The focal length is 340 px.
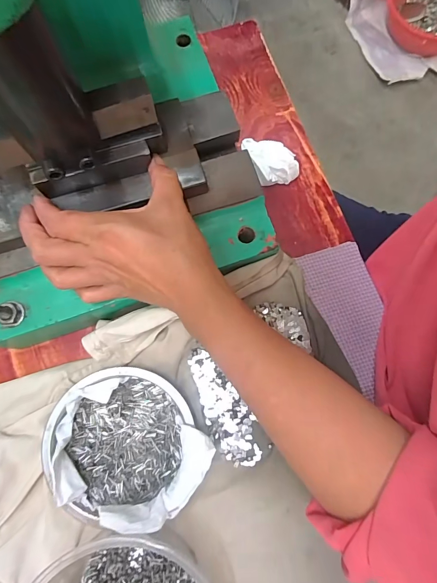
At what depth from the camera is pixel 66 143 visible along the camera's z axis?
21.1 cm

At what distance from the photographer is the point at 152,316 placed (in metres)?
0.285

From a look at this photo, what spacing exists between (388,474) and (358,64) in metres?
1.542

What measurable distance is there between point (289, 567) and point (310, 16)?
68.54 inches

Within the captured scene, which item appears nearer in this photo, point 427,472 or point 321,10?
point 427,472

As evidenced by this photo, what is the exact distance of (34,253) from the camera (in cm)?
23.0

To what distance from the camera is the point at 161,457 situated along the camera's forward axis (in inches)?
11.53

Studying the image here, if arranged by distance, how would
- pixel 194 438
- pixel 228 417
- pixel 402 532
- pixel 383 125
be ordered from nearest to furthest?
pixel 402 532
pixel 194 438
pixel 228 417
pixel 383 125

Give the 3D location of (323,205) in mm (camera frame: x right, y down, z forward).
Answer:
(113, -92, 363)

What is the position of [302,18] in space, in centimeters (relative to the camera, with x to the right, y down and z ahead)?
(33.5, -109.3, 135.9)

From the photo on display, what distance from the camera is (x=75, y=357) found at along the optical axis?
32.0cm

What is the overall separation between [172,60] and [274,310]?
0.260 metres

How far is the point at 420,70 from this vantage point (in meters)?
1.271

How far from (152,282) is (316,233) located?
201 mm

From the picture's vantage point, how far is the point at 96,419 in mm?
295

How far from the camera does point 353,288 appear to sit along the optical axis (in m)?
0.336

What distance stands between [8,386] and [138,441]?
0.422ft

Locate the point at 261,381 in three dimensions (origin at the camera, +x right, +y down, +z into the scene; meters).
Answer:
(0.027, 0.057, 0.216)

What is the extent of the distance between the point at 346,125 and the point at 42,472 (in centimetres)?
135.3

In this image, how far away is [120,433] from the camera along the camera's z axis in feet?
0.966

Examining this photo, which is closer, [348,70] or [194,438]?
[194,438]

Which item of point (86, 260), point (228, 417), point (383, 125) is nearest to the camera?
point (86, 260)

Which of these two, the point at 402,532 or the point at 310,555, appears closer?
the point at 402,532
